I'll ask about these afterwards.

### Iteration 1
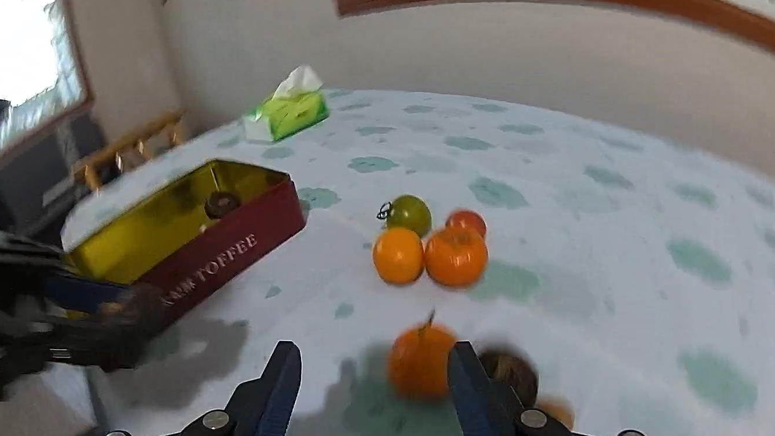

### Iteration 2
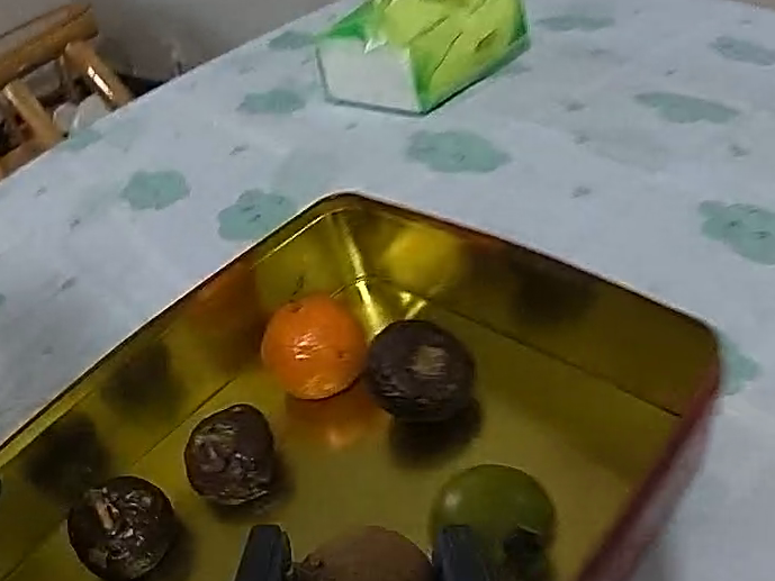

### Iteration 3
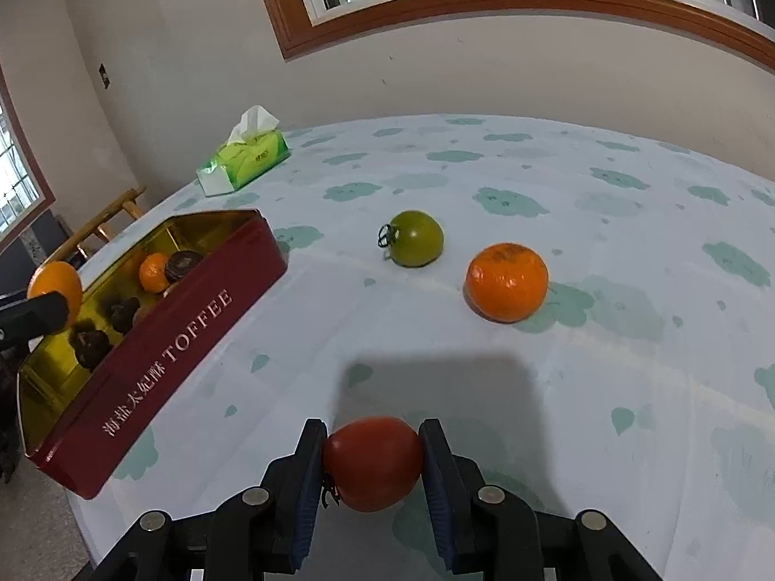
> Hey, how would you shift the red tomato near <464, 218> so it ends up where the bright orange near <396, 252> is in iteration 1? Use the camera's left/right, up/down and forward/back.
left by 5.2 cm, then down by 2.6 cm, then back by 2.0 cm
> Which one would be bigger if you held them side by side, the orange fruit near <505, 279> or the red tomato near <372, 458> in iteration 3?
the orange fruit
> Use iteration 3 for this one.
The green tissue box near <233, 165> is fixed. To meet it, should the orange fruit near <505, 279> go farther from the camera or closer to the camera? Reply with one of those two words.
farther
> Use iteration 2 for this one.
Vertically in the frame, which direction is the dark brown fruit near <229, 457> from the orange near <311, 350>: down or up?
down
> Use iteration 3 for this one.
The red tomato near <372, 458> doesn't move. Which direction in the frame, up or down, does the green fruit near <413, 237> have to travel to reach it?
down
